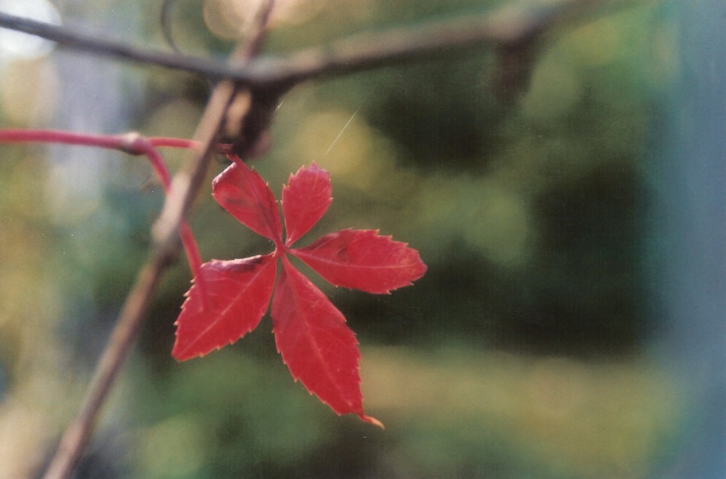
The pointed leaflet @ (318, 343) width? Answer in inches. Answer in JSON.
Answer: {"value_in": 0.7}
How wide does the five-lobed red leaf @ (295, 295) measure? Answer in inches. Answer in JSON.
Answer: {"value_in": 3.0}
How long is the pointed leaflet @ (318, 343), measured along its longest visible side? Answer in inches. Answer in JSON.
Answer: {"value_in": 2.0}
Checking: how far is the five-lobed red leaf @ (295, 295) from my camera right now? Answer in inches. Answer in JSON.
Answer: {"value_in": 8.4}
